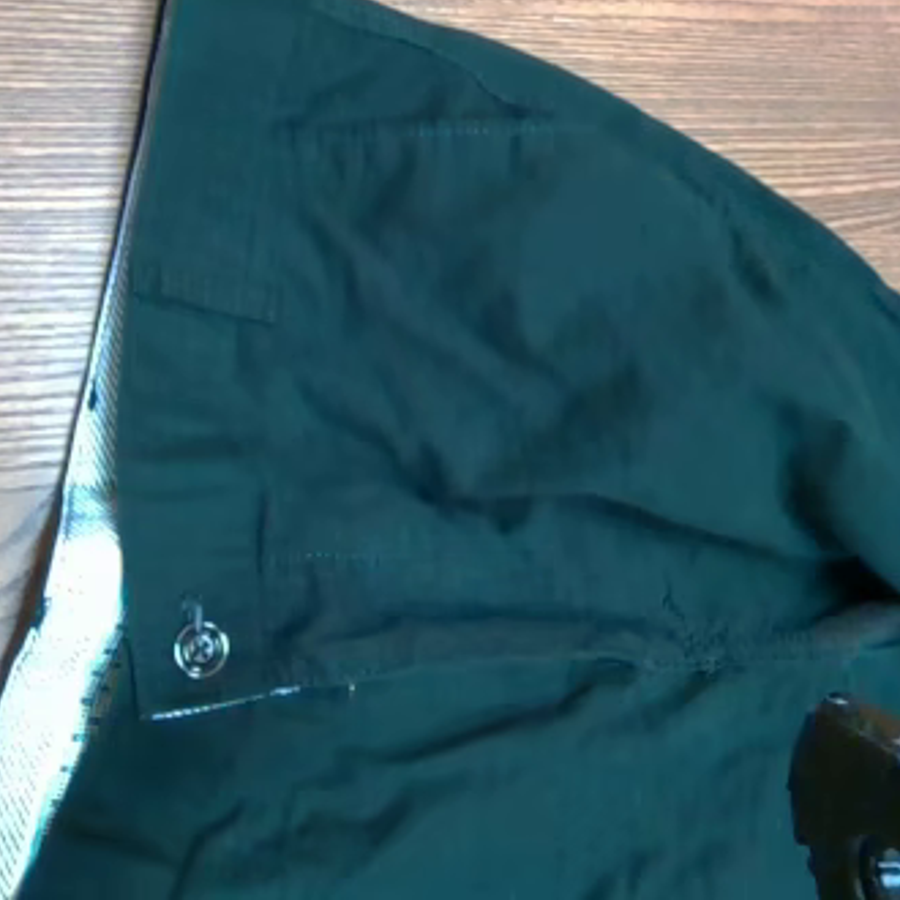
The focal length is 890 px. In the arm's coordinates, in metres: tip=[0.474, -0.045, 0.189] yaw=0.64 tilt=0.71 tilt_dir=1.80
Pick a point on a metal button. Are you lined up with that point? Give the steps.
Metal button: at (200, 645)
Where the gripper would land if lowered vertically: (188, 633)
Gap right in the image ≈ 0.003 m
Gap up in the image ≈ -0.003 m
Image right, in the arm's axes = (cos(yaw), sin(yaw)) = (cos(0.64), sin(0.64)) = (0.802, 0.597)
Image up, in the arm's axes = (-sin(yaw), cos(yaw)) = (-0.597, 0.802)
Move = gap right × image right + gap up × image up = 0.003 × (0.802, 0.597) + (-0.003) × (-0.597, 0.802) = (0.004, -0.001) m
Target = tip + move = (0.474, -0.045) + (0.004, -0.001) = (0.478, -0.046) m
Distance to move = √(0.004² + (-0.001)²) = 0.004 m
Lined up (within 0.02 m)? 0.004 < 0.02, so yes
